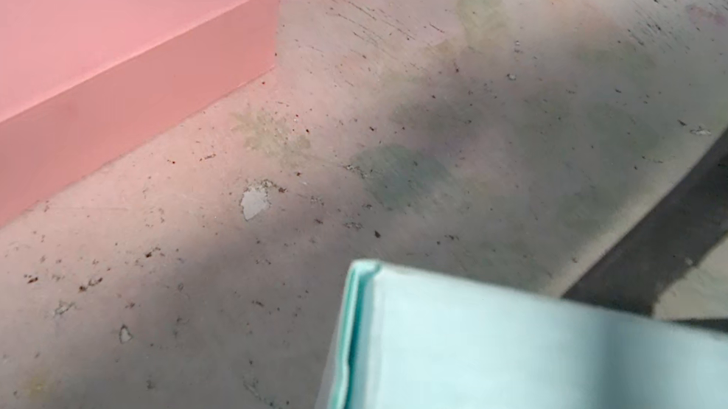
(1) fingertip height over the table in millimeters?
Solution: 63 millimeters
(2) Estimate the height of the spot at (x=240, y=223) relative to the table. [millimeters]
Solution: 0 millimeters
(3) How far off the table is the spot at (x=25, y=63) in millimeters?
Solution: 43 millimeters
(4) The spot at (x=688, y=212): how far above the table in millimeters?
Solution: 103 millimeters
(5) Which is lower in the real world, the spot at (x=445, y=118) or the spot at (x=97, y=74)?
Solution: The spot at (x=445, y=118)
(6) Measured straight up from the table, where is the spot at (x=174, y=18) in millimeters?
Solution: 43 millimeters
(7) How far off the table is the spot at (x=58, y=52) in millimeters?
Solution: 43 millimeters
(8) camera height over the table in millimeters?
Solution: 168 millimeters
